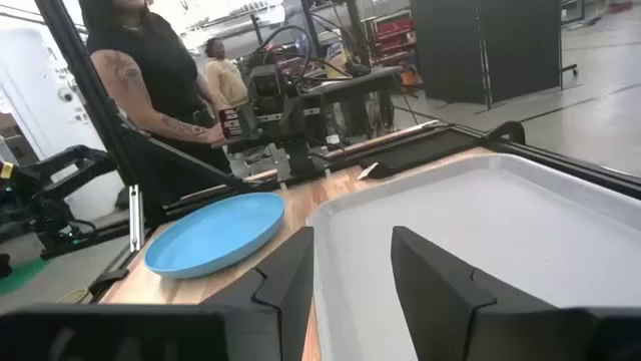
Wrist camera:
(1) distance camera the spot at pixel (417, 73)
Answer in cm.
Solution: 456.2 centimeters
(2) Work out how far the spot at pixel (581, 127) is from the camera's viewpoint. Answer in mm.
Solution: 2709 millimeters
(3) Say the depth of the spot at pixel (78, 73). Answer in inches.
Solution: 25.9 inches
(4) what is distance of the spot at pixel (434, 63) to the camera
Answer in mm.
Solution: 4223 millimeters
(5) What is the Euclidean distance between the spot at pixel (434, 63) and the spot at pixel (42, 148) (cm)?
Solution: 455.0 centimeters
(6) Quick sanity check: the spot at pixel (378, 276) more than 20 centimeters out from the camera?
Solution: Yes
